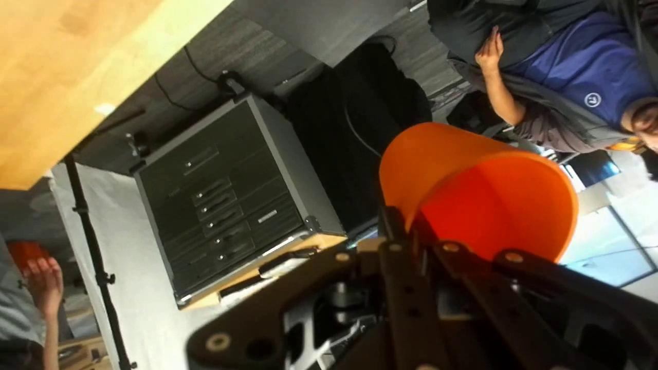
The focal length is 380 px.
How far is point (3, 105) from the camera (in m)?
0.53
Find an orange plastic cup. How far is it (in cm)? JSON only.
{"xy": [492, 194], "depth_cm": 20.7}
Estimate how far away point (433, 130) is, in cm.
20.0
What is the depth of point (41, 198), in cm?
179.0
